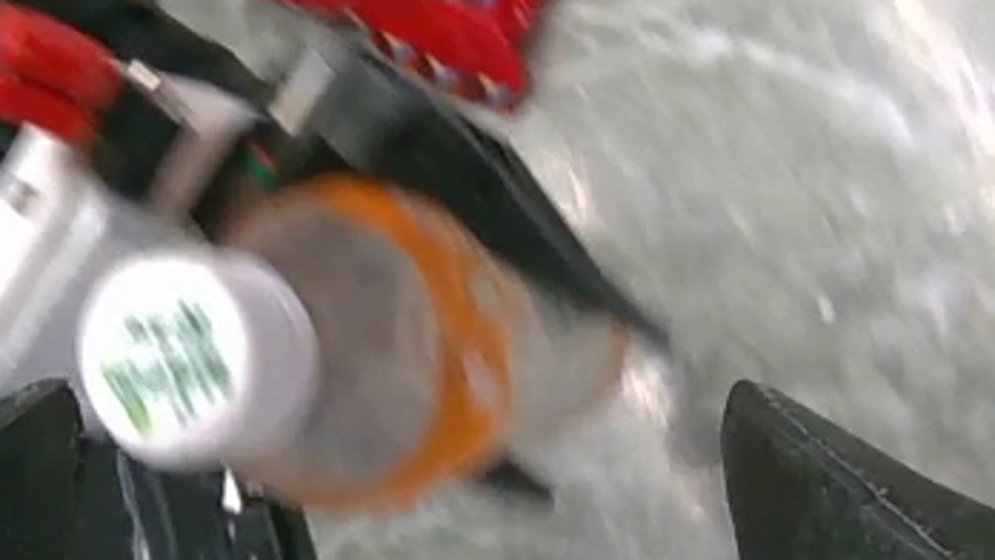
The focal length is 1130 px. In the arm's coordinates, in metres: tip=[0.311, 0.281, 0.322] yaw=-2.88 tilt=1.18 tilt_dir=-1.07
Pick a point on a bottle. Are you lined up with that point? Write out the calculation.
Bottle: at (350, 355)
Spot straight below the gripper: (858, 500)
Error right in the picture ≈ -0.025 m
Error up in the picture ≈ 0.013 m
Picture right, in the arm's axes = (cos(yaw), sin(yaw)) = (cos(-2.88), sin(-2.88)) = (-0.966, -0.259)
Picture up, in the arm's axes = (-sin(yaw), cos(yaw)) = (0.259, -0.966)
Move = error right × picture right + error up × picture up = -0.025 × (-0.966, -0.259) + 0.013 × (0.259, -0.966) = (0.028, -0.006) m
Target = tip + move = (0.311, 0.281) + (0.028, -0.006) = (0.339, 0.275) m
Length of the move = √(0.028² + (-0.006)²) = 0.029 m
Lined up (within 0.02 m)? 0.029 ≥ 0.02, so no
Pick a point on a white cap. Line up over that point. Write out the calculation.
White cap: at (198, 341)
Spot straight below the gripper: (858, 500)
Error right in the picture ≈ -0.028 m
Error up in the picture ≈ 0.010 m
Picture right, in the arm's axes = (cos(yaw), sin(yaw)) = (cos(-2.88), sin(-2.88)) = (-0.966, -0.259)
Picture up, in the arm's axes = (-sin(yaw), cos(yaw)) = (0.259, -0.966)
Move = error right × picture right + error up × picture up = -0.028 × (-0.966, -0.259) + 0.010 × (0.259, -0.966) = (0.030, -0.002) m
Target = tip + move = (0.311, 0.281) + (0.030, -0.002) = (0.341, 0.279) m
Length of the move = √(0.030² + (-0.002)²) = 0.030 m
Lined up before moving (within 0.02 m)? 0.030 ≥ 0.02, so no
